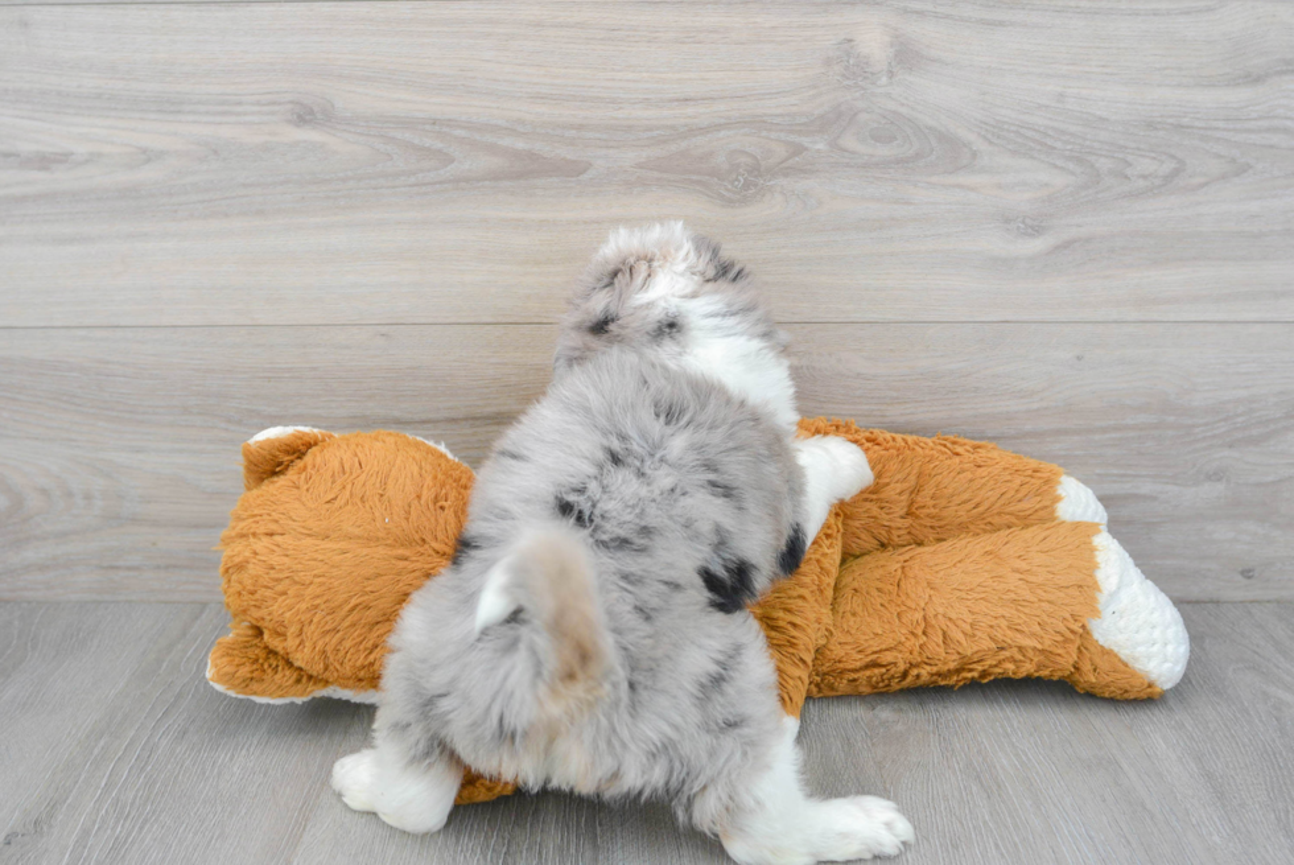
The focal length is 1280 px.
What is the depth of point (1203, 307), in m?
0.713
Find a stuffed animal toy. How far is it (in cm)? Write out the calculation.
Pixel: (828, 623)
Edges: (227, 557), (1171, 604)
Size in the image = √((1171 − 227)² + (604 − 557)²) = 945 px
Actual size ≈ 48.0 cm
Depth = focal length × actual size ÷ size in the image = 1280 × 48.0 ÷ 945 = 65.0 cm
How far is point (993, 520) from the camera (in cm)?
69.7
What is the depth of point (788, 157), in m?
0.688
